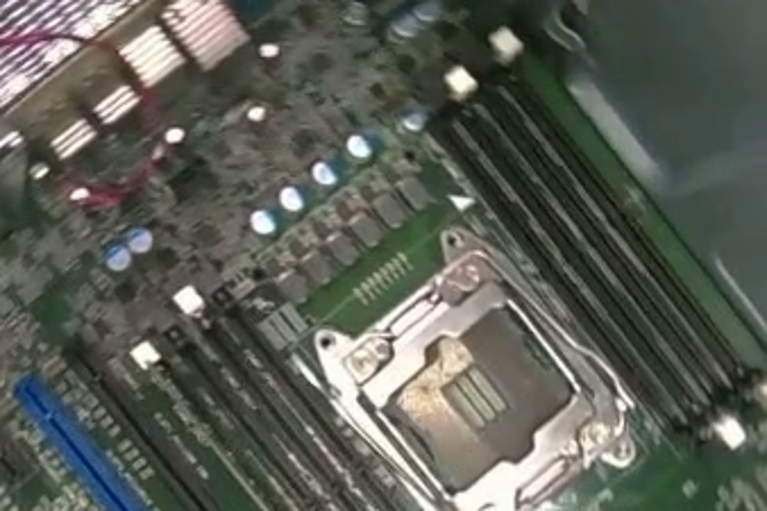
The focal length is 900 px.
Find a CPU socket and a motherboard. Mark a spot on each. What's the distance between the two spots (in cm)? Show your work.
CPU socket: pixel (470, 387), depth ≈ 31.0 cm
Motherboard: pixel (371, 366), depth ≈ 30.4 cm
Difference in the image plane ≈ 3.6 cm
Depth difference = 31.0 - 30.4 = 0.6 cm
Distance = √(difference in the image plane² + depth difference²) = √(3.6² + 0.6²) = 3.6 cm
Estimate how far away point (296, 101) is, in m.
0.310
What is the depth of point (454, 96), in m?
0.298
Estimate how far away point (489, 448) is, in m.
0.308
